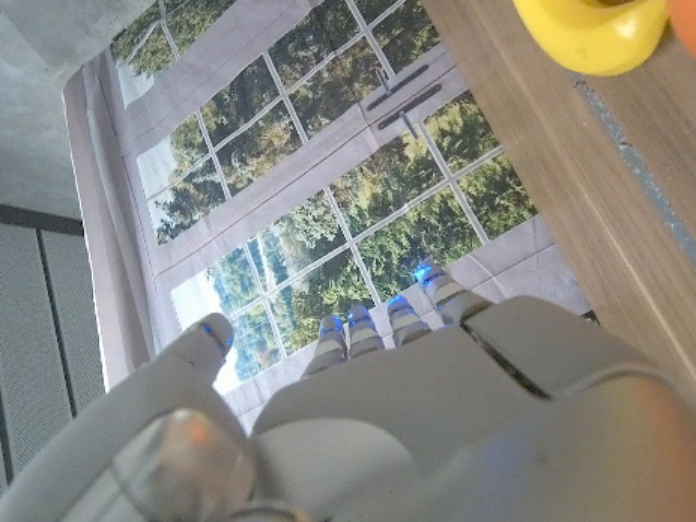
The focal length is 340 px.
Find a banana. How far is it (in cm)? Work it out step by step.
Position in the image: (588, 24)
Opposite edges: (529, 32), (665, 32)
Apparent size = 665 - 529 = 136 px
Real size ≈ 8.2 cm
Distance from the camera = focal length · real size / apparent size = 340 · 8.2 / 136 = 20.5 cm
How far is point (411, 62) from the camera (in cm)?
61.0
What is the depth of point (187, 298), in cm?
69.9
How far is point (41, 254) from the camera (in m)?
1.285
